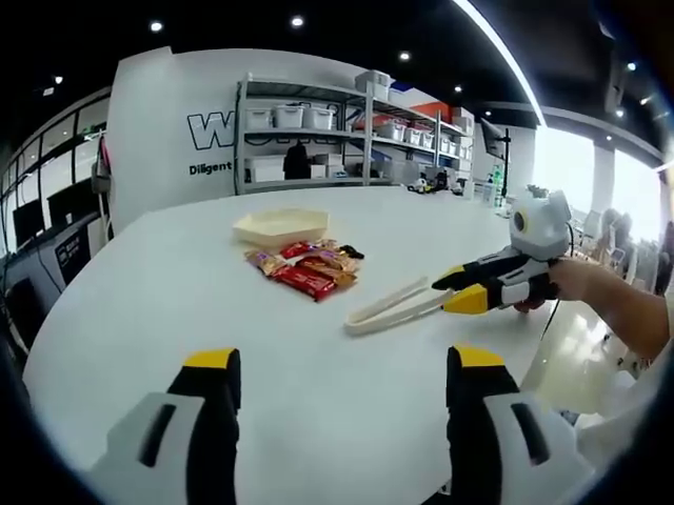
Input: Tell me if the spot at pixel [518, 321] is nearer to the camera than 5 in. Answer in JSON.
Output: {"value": false}
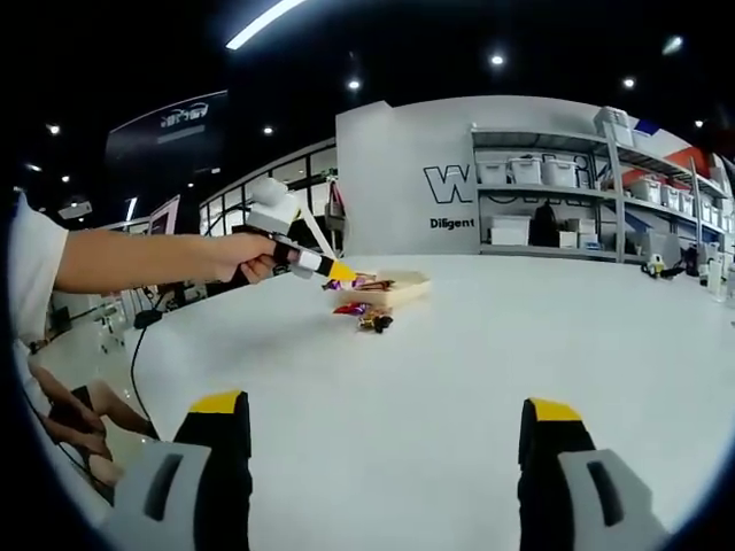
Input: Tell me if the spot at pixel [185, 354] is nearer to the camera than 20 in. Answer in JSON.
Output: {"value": true}
